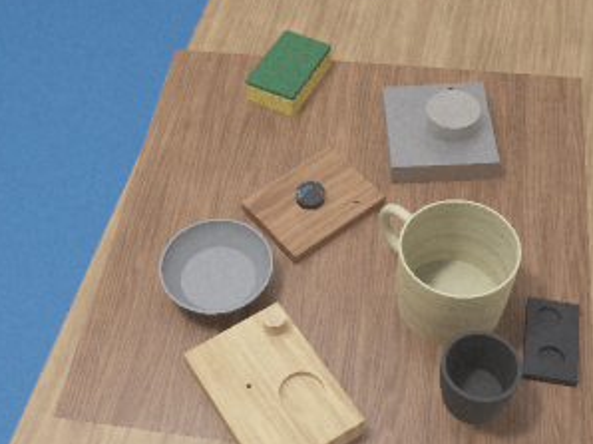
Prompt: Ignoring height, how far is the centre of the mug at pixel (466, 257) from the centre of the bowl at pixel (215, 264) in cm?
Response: 20.6

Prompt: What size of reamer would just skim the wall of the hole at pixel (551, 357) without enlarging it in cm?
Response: 2.2

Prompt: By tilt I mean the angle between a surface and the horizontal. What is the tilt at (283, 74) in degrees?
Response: 0

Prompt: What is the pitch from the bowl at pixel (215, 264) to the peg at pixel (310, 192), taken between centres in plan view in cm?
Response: 11.8

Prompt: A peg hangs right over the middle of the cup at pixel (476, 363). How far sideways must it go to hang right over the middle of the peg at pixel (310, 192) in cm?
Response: 23.7

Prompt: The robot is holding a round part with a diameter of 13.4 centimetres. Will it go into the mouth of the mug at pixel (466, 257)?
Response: nope

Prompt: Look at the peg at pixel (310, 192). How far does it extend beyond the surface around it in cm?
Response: 0.9

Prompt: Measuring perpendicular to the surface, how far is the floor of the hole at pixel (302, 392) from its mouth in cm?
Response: 0.7

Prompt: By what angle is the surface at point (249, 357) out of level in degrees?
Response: 0

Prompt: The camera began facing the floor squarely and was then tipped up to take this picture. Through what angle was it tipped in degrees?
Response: 37

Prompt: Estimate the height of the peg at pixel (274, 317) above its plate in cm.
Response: 1.5

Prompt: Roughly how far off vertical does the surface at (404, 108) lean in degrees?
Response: 90

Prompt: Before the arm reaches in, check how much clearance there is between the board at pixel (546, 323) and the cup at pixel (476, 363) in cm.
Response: 1.6

